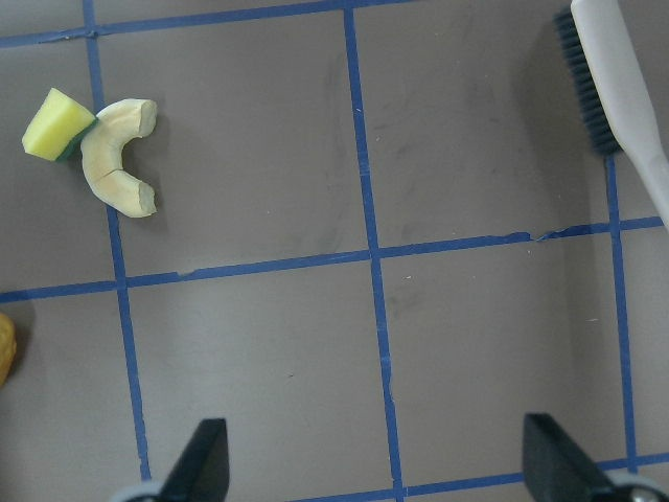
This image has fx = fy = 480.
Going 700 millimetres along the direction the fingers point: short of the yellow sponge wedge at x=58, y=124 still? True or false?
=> false
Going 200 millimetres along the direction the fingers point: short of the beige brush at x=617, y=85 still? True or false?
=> true
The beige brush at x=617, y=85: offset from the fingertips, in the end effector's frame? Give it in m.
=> 0.227 metres to the right / 0.176 metres up / 0.267 metres forward
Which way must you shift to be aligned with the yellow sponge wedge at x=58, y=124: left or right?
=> left
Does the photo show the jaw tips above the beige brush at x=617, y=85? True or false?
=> false
